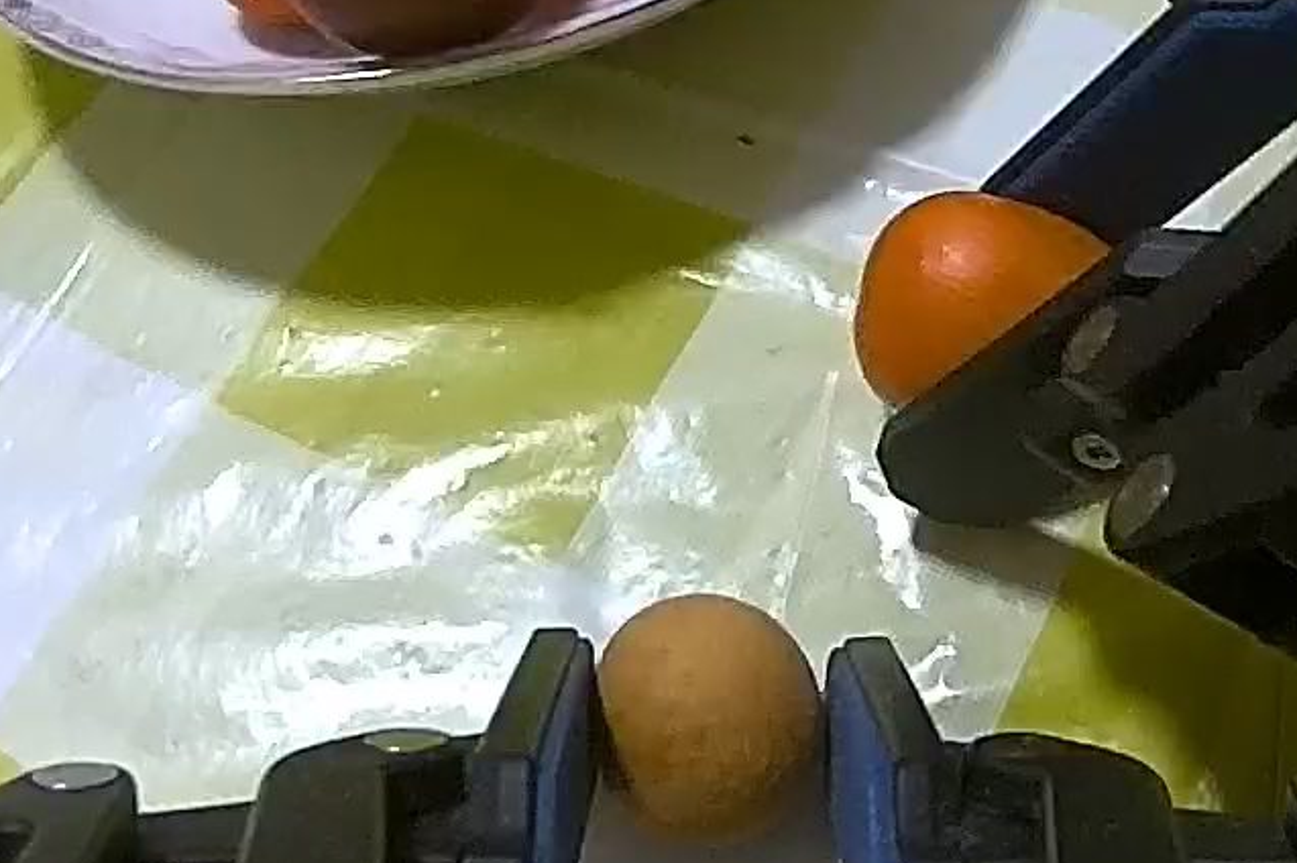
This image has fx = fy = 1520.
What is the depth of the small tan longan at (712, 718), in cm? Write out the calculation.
Physical size ≈ 2.4 cm
Opposite edges: (695, 595), (730, 841)
Apparent size = √((730 − 695)² + (841 − 595)²) = 248 px
Distance = focal length × physical size / apparent size = 1520 × 2.4 / 248 = 14.7 cm
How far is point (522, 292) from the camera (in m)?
0.20
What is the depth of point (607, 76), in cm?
22.2
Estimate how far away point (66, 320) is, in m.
0.21
